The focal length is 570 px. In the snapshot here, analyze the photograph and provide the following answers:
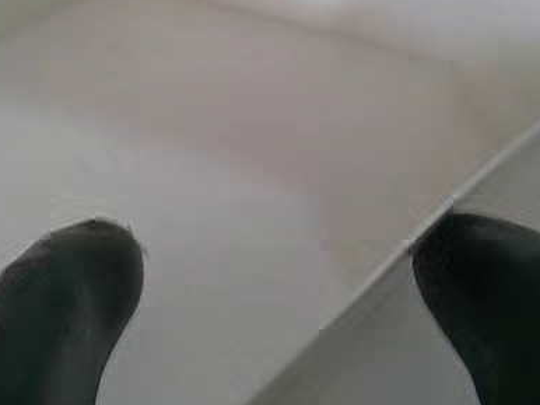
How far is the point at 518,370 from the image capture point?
0.07 metres

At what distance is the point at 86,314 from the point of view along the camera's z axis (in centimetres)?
7.3

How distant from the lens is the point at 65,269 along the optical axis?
7.2 centimetres

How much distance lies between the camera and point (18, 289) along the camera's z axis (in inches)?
2.61

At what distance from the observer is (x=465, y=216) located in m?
0.10

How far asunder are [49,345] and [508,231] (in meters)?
0.07

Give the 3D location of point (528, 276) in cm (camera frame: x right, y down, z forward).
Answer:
(3.3, 1.0, 7.4)

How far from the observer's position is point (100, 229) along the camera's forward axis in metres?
0.09

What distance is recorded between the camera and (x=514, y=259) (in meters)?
0.08

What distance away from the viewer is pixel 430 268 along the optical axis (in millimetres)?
100

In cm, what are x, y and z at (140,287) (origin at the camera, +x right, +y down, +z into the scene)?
(-2.3, 1.5, 10.0)

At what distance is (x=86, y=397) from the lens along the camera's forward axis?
0.248ft

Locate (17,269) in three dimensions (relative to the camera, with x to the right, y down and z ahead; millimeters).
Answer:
(-33, 9, 71)
